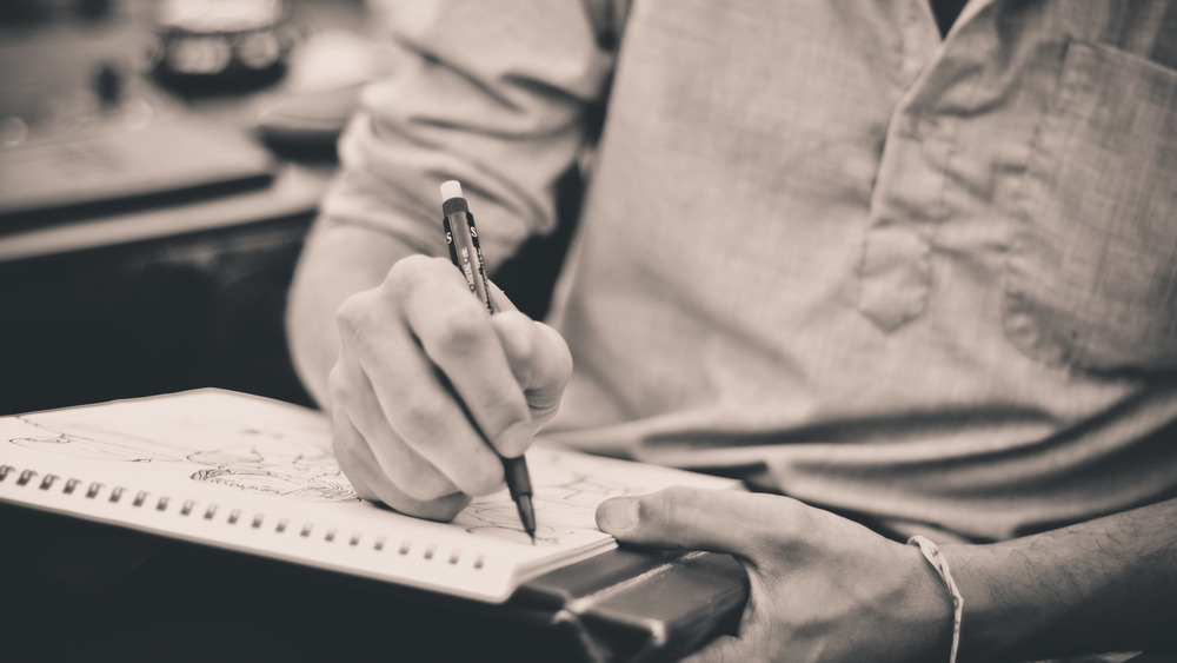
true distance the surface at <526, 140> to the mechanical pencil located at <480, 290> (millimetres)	160
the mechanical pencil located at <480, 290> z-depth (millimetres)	404
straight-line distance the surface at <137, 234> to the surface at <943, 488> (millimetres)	427
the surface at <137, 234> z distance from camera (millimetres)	594
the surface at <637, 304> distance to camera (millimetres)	535
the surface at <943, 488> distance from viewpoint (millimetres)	491
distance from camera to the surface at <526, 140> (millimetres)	543
